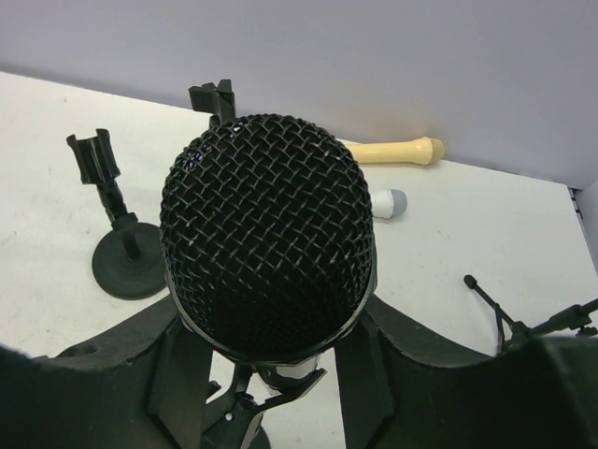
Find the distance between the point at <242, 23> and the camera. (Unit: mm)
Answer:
602 millimeters.
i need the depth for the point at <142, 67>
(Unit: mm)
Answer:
682 millimeters.
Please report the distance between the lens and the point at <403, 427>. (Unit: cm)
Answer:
6.4 centimeters.
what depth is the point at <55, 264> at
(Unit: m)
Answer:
0.536 meters.
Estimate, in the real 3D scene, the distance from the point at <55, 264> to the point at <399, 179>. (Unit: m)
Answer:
0.564 meters.
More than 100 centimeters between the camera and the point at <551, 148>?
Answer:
No.
